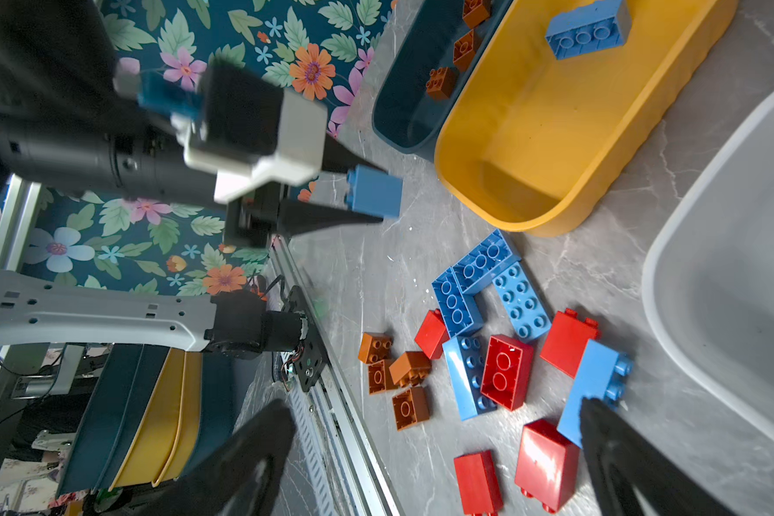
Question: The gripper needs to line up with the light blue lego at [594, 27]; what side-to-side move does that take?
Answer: right: 0.142 m

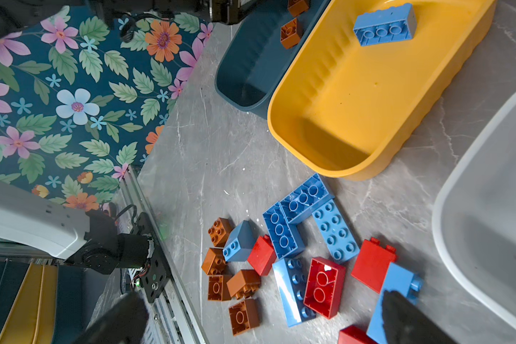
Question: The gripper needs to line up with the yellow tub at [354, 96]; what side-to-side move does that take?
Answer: right: 0.124 m

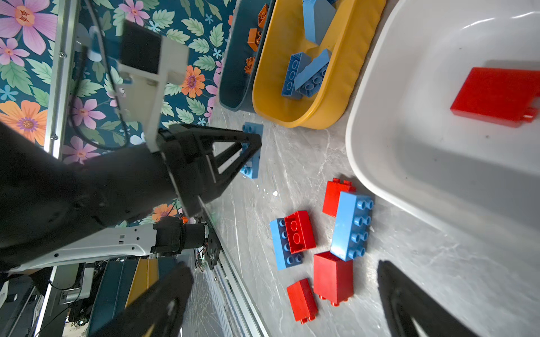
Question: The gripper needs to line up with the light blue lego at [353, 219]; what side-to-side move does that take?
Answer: right: 0.075 m

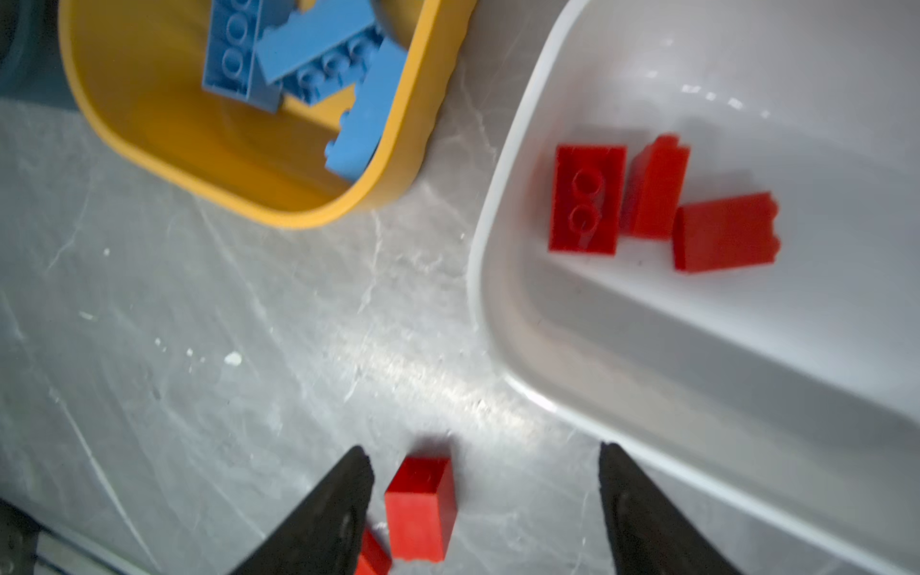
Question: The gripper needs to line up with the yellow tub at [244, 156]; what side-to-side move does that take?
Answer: left: 0.144 m

